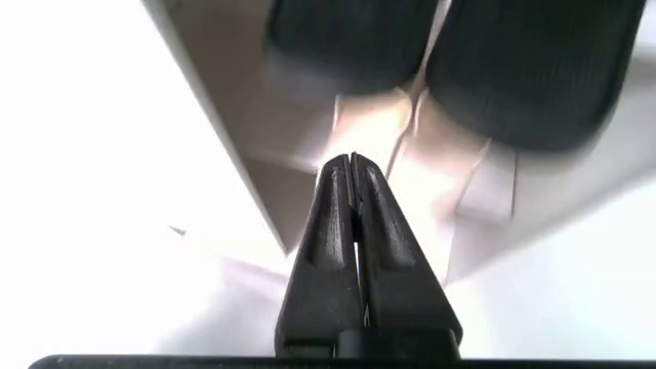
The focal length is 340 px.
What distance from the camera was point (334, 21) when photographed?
0.605 ft

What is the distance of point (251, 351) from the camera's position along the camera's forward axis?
2.165 ft

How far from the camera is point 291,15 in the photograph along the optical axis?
185mm

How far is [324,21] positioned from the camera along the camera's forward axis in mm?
184

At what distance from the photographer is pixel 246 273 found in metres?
0.705

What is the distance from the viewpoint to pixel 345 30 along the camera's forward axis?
0.608 feet

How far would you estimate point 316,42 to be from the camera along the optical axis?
184mm

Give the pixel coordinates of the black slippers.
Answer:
(533, 62)

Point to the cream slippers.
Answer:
(410,133)
